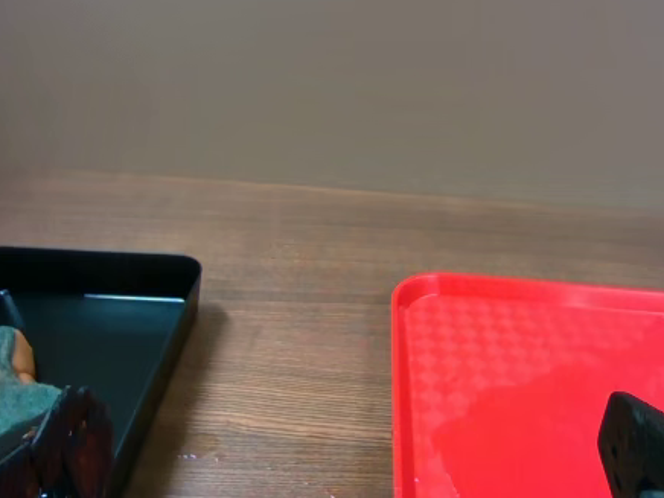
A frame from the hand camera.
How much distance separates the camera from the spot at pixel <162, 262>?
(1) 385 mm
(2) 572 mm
1
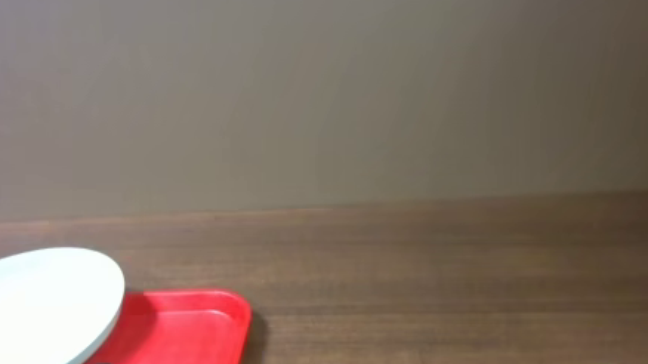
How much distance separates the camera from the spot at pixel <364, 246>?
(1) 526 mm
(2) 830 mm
1
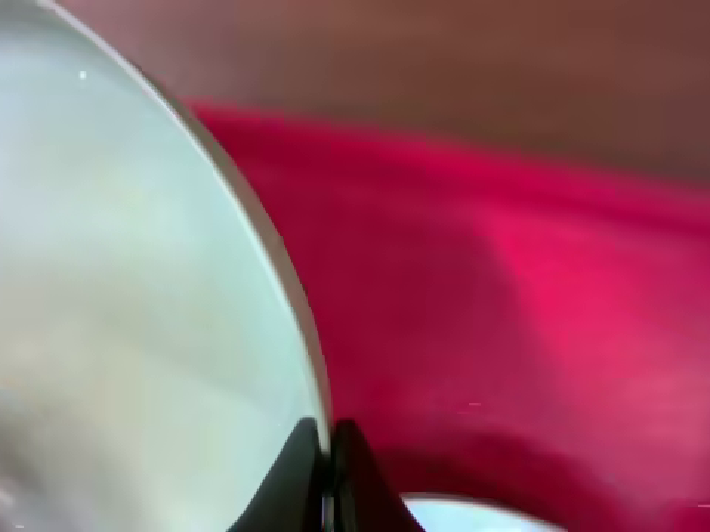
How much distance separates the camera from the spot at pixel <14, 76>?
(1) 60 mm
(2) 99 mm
2
